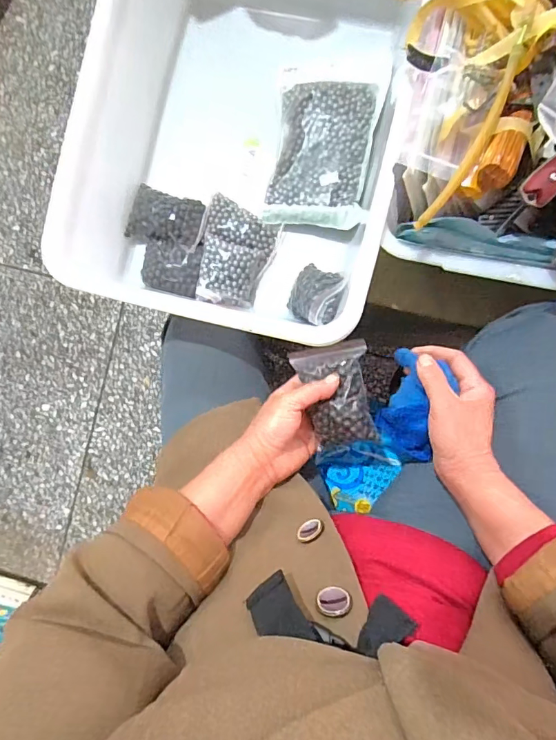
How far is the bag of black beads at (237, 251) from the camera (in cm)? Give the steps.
Endpoints: (236, 203), (211, 303)
Real size ≈ 13.2 cm
Size in pixels = sqrt((236 - 211)^2 + (303 - 203)^2) = 103 px
Focal length ≈ 440 px
Distance = focal length * real size / size in pixels = 440 * 13.2 / 103 = 56.4 cm
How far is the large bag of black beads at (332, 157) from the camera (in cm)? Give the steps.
Endpoints: (338, 64), (315, 226)
Real size ≈ 20.8 cm
Size in pixels = sqrt((338 - 315)^2 + (226 - 64)^2) = 164 px
Distance = focal length * real size / size in pixels = 440 * 20.8 / 164 = 55.8 cm
